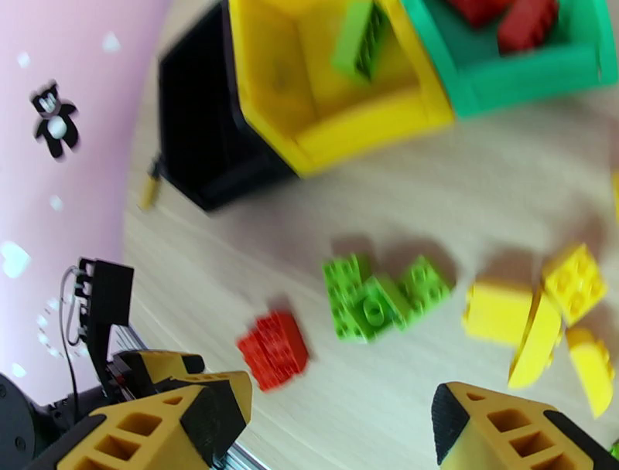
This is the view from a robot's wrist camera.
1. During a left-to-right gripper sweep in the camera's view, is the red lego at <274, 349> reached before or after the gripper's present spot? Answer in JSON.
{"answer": "before"}
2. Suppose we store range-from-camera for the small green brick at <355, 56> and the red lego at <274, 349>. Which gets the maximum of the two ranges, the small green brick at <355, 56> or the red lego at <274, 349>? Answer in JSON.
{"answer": "the red lego"}
